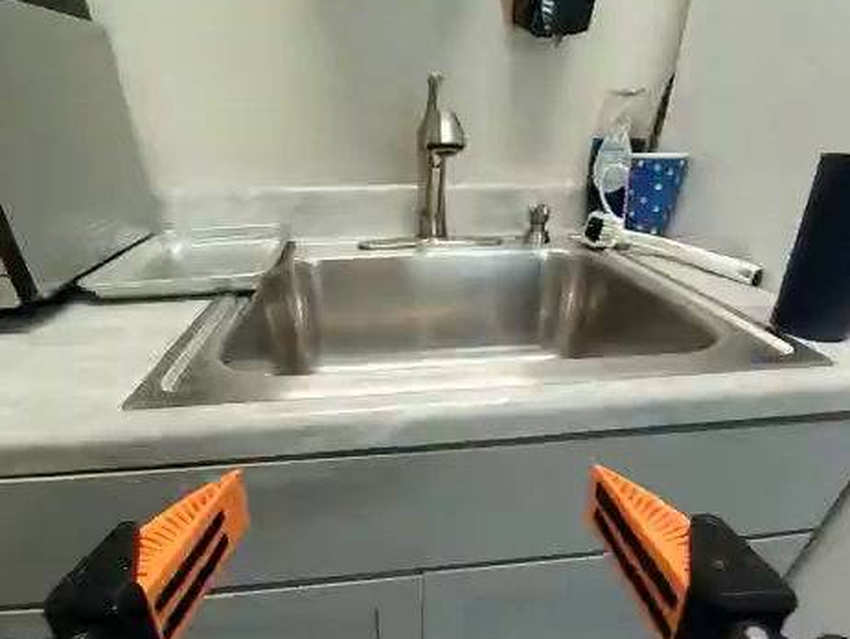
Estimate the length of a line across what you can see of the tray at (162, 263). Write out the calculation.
Physical size ~ 26.0 cm
Edges: (93, 270), (276, 254)
Size in the image = sqrt((276 - 93)**2 + (270 - 254)**2) = 184 px
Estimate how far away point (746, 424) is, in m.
0.399
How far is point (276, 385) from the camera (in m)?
0.377
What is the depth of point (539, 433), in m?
0.369
